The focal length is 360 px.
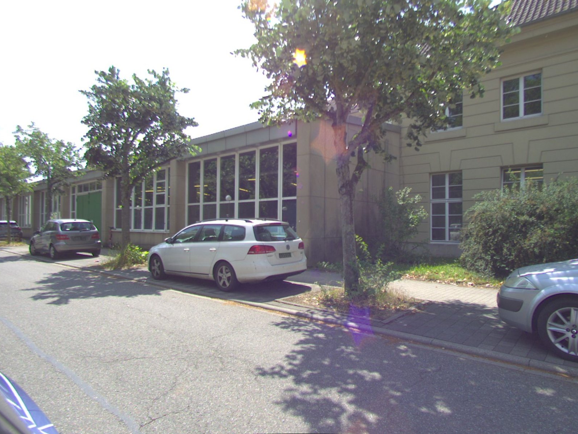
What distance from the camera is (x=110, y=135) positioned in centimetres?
1316

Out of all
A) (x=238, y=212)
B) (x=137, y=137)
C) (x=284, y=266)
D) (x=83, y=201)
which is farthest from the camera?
(x=83, y=201)

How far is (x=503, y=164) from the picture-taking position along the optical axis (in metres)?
12.5

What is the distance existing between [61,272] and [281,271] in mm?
8598

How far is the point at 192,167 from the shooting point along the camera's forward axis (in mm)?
16592

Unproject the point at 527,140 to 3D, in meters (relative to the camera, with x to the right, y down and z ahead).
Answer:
(8.16, -2.53, 12.01)

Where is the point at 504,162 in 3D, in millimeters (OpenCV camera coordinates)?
(7639, -1873, 12483)

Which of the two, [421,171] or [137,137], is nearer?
[137,137]

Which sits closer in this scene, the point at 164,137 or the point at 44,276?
the point at 44,276

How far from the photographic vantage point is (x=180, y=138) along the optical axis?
1247 centimetres

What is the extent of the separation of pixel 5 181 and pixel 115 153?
46.7 feet

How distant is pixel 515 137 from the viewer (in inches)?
483

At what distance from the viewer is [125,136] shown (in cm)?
1276

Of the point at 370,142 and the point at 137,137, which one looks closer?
the point at 370,142

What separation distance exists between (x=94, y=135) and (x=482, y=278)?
42.6 ft

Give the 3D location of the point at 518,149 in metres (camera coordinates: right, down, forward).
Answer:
(7.96, -2.27, 12.18)

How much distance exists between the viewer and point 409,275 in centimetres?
900

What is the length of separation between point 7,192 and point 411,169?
23.4m

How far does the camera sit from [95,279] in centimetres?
1018

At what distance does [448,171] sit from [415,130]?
28.5ft

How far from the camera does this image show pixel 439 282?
8254 millimetres

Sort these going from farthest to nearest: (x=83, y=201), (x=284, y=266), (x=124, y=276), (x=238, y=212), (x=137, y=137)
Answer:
(x=83, y=201) → (x=238, y=212) → (x=137, y=137) → (x=124, y=276) → (x=284, y=266)

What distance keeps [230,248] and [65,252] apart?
424 inches
